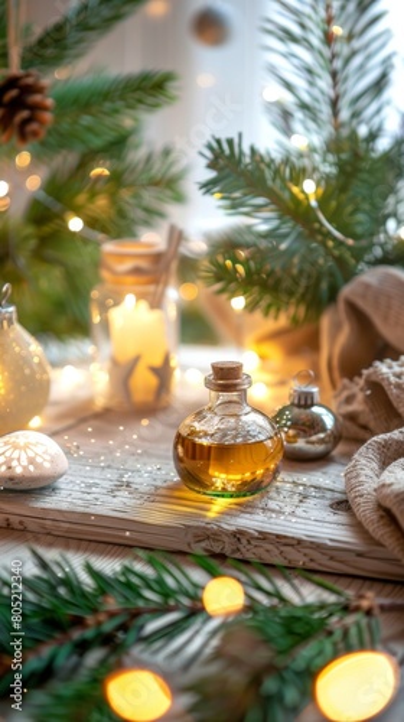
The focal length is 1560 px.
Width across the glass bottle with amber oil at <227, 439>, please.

2.6 inches

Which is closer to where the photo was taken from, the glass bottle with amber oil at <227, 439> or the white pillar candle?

the glass bottle with amber oil

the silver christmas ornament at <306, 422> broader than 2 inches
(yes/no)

no

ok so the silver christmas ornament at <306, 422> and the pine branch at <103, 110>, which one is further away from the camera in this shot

the pine branch

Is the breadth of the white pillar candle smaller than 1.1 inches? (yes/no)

no

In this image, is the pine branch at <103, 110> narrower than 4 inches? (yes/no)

yes

